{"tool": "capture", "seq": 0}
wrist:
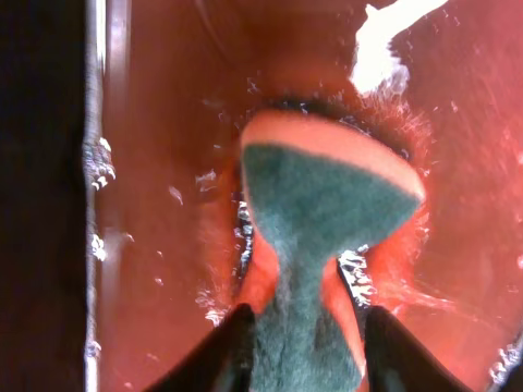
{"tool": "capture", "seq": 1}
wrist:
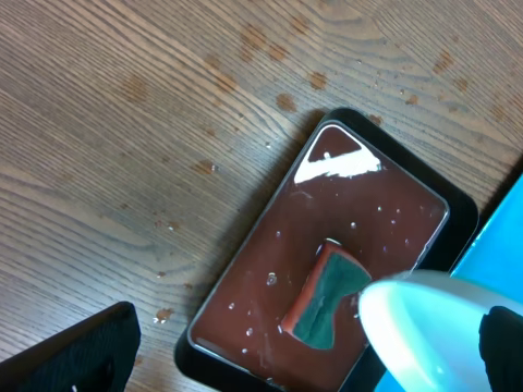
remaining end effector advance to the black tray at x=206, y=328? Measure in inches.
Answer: 6.8 inches
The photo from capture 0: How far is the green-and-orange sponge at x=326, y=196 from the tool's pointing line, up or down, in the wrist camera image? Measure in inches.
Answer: Up 1.3 inches
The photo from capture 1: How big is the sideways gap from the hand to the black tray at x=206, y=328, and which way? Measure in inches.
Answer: Left 3.9 inches
